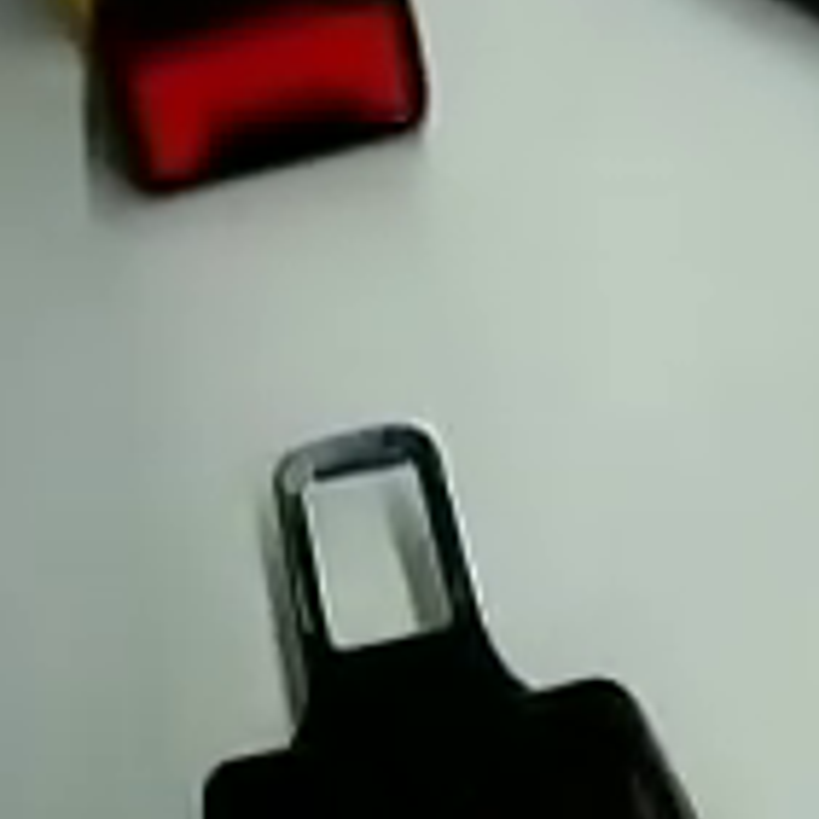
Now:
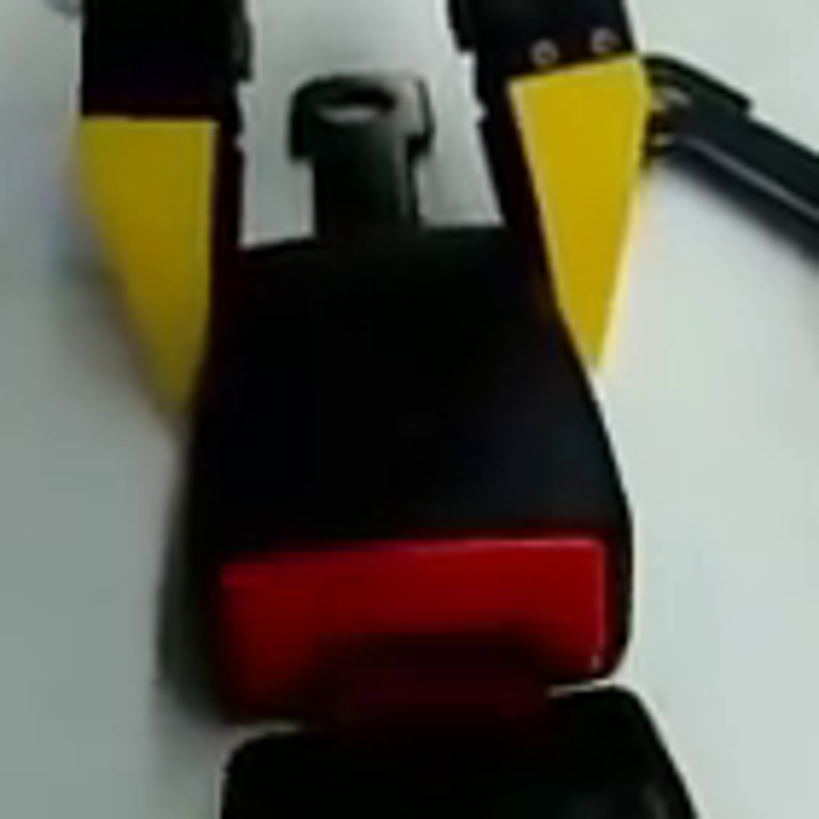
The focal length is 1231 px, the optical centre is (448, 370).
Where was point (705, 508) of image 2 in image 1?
[493, 22]
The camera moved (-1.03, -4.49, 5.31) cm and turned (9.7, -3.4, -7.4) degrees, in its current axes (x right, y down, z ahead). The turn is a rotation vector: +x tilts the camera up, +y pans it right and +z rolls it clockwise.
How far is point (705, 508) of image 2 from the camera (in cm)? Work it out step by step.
Same point in image 1: (493, 22)
Lens distortion: too large to triangulate
Estimated depth ≈ 17.9 cm
